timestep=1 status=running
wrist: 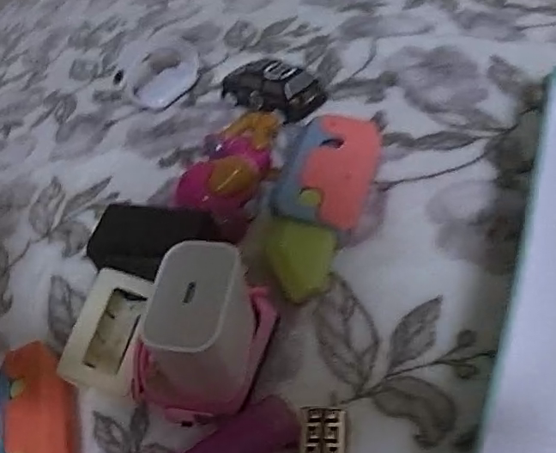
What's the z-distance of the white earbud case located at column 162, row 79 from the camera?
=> Estimated at 14.3 inches.
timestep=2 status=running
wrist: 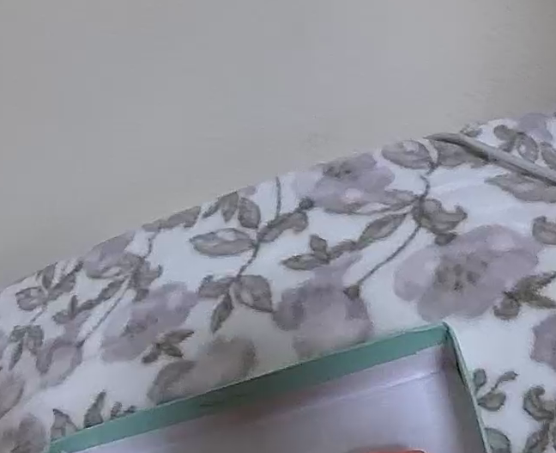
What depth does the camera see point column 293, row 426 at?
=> Somewhere near 9.3 inches.
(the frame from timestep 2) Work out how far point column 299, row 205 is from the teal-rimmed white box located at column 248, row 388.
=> That's roughly 6.0 inches.
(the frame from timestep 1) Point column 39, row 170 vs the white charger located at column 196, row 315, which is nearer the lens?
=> That's the white charger located at column 196, row 315.
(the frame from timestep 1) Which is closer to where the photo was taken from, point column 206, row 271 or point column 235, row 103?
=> It looks like point column 206, row 271 is nearer.
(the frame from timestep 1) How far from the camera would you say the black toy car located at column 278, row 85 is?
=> 11.7 inches or so.
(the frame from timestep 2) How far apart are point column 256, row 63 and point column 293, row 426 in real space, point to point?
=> ~9.8 inches
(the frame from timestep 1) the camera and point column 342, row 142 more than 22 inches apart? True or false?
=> False
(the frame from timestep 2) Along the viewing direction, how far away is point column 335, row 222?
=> Somewhere near 13.1 inches.
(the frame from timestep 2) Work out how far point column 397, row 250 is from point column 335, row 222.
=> They're about 2.1 inches apart.
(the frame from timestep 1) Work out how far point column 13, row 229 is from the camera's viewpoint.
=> Looks like 12.3 inches.
